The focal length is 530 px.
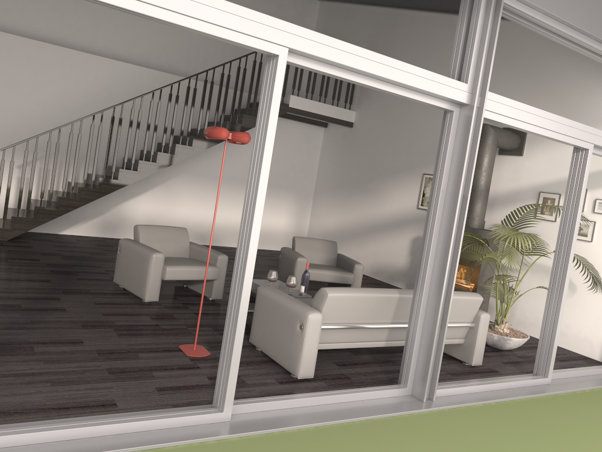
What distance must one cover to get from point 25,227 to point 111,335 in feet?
13.6

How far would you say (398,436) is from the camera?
3.40 metres

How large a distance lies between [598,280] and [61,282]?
19.3ft

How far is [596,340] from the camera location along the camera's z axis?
6.19 metres

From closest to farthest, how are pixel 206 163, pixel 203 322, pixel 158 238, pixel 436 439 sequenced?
pixel 436 439, pixel 203 322, pixel 158 238, pixel 206 163

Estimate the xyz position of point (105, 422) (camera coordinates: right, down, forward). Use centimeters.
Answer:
(-102, 102, 283)

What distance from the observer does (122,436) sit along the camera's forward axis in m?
2.83

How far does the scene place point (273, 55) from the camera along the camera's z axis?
3.00 metres

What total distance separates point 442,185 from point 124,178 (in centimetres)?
576

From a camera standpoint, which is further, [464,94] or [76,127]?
[76,127]

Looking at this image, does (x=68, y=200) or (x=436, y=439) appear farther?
(x=68, y=200)

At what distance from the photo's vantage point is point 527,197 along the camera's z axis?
23.2ft

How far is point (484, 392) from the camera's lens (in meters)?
4.42

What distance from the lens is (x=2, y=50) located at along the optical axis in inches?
313

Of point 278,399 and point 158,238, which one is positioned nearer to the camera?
point 278,399

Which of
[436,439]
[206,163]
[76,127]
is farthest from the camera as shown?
[206,163]

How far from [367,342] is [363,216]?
5539mm

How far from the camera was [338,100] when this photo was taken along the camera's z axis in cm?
1012

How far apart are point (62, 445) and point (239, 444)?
2.96 ft

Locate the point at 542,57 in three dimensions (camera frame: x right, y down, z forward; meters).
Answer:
(3.22, -2.24, 7.03)

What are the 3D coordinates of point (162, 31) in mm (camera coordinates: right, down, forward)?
(-2663, -3754, 10128)

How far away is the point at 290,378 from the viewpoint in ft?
13.4

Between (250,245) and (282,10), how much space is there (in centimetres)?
958
